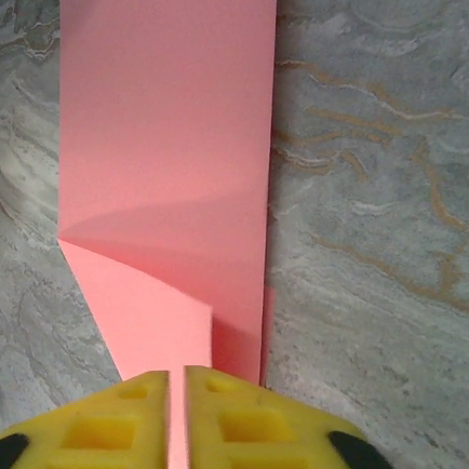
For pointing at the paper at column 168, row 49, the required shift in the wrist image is up.
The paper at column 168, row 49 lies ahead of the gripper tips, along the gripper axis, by 8 centimeters.
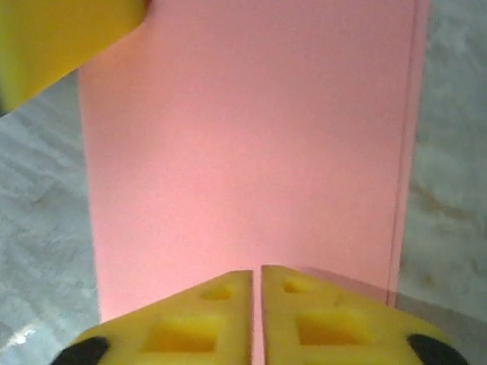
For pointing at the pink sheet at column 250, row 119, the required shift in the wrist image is up.
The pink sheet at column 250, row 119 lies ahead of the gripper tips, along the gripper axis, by 2 centimeters.
